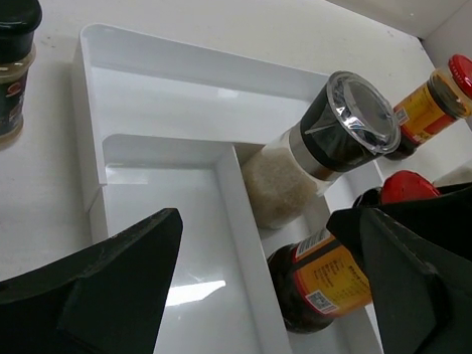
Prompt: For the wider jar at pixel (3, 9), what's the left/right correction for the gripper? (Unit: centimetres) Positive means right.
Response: -12.2

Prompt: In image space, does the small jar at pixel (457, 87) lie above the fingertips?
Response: yep

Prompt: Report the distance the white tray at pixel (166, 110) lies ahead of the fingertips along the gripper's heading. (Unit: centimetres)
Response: 17.3

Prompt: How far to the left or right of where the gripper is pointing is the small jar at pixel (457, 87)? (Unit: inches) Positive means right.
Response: +7.5

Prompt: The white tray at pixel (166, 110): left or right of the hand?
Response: left

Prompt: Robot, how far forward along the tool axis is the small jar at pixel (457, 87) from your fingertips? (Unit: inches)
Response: 9.9

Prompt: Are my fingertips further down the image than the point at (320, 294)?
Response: nope

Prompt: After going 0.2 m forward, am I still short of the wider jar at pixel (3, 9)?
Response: nope

